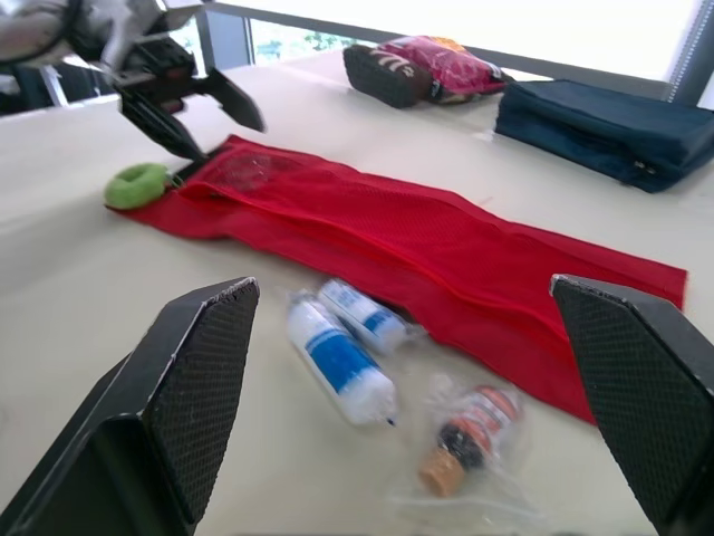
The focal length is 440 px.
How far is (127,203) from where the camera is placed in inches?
16.07

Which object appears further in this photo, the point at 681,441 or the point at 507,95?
the point at 507,95

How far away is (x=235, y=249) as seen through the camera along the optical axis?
1.211 ft

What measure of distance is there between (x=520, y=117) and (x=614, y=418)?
0.540 meters

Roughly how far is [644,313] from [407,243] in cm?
28.3

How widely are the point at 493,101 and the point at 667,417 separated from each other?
0.682m

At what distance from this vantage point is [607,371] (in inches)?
3.16

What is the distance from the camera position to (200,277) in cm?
34.2

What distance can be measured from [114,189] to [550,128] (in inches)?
19.08

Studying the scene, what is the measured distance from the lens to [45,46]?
1.179 feet

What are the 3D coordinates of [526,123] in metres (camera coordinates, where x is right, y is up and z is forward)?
(0.209, 0.182, 0.541)

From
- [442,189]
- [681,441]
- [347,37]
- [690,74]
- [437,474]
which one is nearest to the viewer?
[681,441]

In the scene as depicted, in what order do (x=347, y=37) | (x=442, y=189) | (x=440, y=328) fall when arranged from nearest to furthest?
(x=440, y=328) < (x=442, y=189) < (x=347, y=37)

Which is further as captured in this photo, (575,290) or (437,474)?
(437,474)

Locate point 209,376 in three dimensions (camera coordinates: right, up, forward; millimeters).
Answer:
(-25, -18, 73)

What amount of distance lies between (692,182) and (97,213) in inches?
24.75

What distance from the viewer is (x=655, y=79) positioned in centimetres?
71.2

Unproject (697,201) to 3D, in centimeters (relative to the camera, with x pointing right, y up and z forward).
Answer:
(35.1, 6.9, 44.3)

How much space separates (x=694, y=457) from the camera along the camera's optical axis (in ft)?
0.201

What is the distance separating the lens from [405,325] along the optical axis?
0.291 m

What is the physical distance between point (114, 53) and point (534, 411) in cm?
42.1

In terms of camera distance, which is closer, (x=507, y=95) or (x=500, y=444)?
(x=500, y=444)

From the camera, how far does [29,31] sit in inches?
13.73
